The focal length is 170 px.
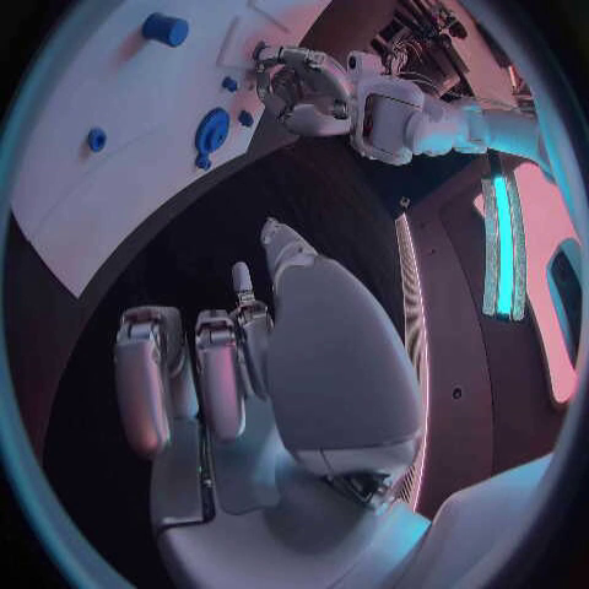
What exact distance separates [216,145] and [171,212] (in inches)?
5.10

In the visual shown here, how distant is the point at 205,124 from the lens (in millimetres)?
157

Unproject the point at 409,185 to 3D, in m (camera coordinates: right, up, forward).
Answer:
(2.012, 1.473, 2.126)

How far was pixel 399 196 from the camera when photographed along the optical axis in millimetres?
2296

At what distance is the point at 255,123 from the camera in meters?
0.27

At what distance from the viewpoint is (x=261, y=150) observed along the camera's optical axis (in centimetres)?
41.6

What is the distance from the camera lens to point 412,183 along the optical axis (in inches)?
81.66

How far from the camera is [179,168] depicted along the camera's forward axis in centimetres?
18.2

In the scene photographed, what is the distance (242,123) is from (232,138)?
0.118 feet

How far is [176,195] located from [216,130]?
11.5 centimetres

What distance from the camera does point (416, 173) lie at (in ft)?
6.43

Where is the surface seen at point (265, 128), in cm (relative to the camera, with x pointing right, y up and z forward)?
(-6.0, 33.3, 33.0)

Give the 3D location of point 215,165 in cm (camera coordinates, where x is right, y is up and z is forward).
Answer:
(-14.4, 20.1, 26.3)

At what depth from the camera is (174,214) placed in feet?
0.83

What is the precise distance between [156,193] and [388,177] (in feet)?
10.21

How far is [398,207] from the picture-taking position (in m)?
2.40
